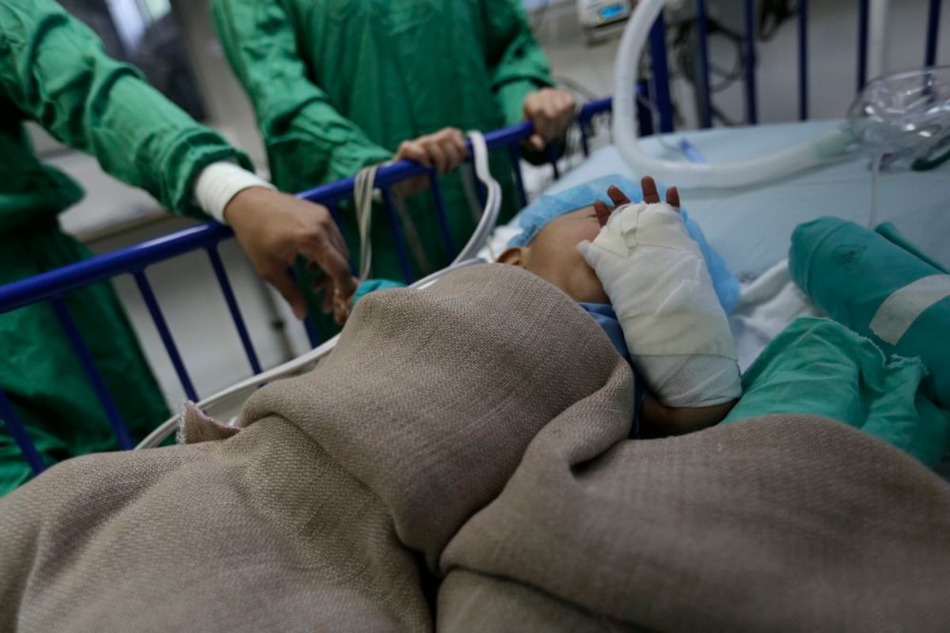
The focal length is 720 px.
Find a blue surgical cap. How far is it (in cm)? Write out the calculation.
Location: (636, 195)
Endpoints: (541, 196), (738, 280)
Span in the image = √((738 - 541)² + (280 - 196)²) = 214 px
Physical span ≈ 21.0 cm
Distance = focal length × physical span / span in the image = 720 × 21.0 / 214 = 70.7 cm
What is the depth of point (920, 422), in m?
0.485
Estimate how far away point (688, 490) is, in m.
0.409
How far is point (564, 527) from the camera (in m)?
0.389
